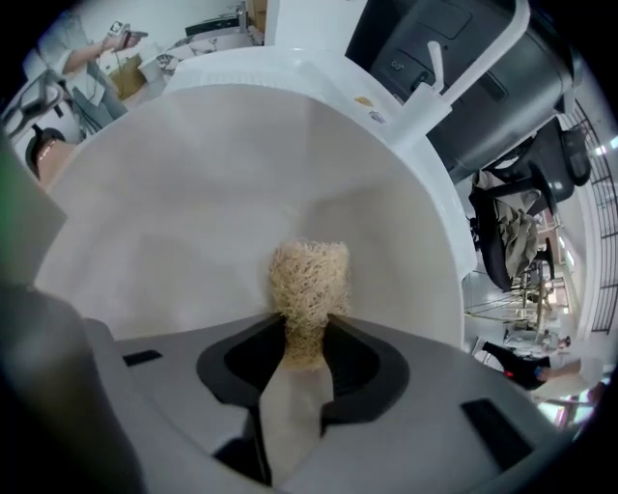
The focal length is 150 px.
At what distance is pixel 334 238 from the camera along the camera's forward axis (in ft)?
0.463

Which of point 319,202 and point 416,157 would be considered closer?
point 319,202

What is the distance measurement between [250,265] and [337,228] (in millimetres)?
90

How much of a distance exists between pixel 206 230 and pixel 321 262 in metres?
0.105

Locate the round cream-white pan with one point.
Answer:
[192, 183]

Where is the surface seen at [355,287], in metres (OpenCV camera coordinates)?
(0.047, 0.042, 0.136)

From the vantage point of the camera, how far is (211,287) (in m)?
0.108

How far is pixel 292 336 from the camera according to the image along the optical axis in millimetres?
93

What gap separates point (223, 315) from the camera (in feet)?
0.340

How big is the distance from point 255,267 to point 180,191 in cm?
10.9

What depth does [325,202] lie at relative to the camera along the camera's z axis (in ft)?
0.485

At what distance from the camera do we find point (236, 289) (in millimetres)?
111

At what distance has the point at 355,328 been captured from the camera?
0.228 ft

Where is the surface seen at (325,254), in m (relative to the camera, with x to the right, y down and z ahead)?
(0.012, 0.006, 0.094)

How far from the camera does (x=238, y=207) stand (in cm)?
12.4

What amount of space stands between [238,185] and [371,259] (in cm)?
15.1

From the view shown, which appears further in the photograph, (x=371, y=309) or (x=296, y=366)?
(x=371, y=309)

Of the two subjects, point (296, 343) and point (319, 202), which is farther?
point (319, 202)
